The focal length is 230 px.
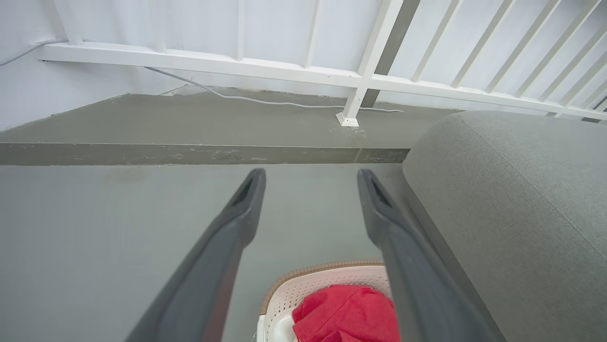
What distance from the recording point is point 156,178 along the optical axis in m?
0.61

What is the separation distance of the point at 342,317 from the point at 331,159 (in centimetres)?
47.3

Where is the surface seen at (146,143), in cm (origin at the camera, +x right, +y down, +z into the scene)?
(-40.6, -5.3, 59.6)

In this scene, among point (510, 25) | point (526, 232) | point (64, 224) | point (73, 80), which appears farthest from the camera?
point (510, 25)

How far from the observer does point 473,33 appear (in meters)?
0.83

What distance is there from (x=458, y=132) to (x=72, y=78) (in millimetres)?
980

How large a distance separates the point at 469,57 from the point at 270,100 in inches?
28.42

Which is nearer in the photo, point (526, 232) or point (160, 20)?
point (526, 232)

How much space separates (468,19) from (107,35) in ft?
3.71

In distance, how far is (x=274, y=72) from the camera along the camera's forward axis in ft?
2.17

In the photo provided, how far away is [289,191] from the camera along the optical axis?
67.0 cm

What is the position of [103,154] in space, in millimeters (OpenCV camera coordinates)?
(-514, -24, 582)

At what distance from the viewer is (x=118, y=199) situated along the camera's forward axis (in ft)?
1.79

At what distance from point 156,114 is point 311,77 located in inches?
18.75

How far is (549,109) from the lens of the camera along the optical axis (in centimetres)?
100.8

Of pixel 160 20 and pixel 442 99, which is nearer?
pixel 160 20

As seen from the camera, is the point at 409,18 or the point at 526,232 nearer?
the point at 526,232

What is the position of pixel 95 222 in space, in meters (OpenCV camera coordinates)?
(-0.461, 0.131, 0.498)

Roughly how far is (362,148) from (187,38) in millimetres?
696

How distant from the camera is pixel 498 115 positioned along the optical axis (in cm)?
53.9

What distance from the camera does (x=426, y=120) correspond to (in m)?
1.02

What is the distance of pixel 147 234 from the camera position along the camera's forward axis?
50.5cm

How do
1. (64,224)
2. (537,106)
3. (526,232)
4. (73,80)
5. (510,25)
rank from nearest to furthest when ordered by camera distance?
(526,232), (64,224), (73,80), (510,25), (537,106)
